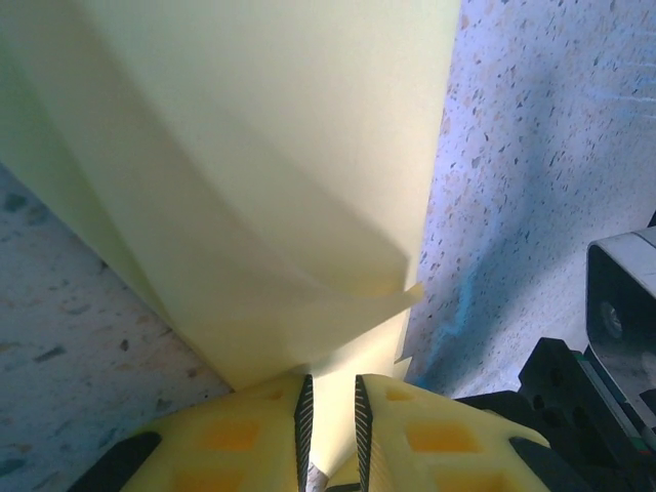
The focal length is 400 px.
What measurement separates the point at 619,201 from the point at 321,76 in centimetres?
29.8

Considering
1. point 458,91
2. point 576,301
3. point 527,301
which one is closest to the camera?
point 458,91

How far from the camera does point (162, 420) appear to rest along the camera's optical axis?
0.220 ft

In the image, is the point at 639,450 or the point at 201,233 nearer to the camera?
the point at 201,233

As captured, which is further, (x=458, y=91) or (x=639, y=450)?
(x=639, y=450)

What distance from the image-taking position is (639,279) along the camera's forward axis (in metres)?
0.09

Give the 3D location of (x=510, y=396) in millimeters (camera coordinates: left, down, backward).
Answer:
(-61, 51, -133)

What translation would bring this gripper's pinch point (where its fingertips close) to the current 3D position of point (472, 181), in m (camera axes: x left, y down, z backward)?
(-0.040, -0.052, -0.021)

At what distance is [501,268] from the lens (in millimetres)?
161

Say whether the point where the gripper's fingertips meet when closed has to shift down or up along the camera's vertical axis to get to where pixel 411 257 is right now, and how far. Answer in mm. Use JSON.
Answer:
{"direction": "up", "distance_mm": 31}

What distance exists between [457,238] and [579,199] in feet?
0.40

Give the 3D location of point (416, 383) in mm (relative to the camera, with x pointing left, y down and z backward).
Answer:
(-33, 51, -146)

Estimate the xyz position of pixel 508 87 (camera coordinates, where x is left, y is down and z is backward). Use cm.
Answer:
(-4.9, -4.3, -10.7)

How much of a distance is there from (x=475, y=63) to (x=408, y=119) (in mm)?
25

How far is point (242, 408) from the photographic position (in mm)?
71

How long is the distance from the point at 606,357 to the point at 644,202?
323 millimetres

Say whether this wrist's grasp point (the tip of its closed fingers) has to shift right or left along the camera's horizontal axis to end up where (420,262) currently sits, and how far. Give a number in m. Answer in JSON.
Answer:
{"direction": "right", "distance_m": 0.025}

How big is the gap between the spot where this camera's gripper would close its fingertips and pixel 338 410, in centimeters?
2.3

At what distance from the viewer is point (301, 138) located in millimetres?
67

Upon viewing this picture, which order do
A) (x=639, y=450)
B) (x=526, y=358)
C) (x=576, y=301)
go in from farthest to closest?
(x=576, y=301) → (x=526, y=358) → (x=639, y=450)

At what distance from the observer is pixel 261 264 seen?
0.07 metres

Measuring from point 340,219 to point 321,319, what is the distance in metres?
0.02

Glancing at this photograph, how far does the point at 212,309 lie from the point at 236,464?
2.4cm

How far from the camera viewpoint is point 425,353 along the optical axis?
0.14m

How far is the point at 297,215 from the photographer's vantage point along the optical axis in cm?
7.4

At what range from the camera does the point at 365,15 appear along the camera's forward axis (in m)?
0.07
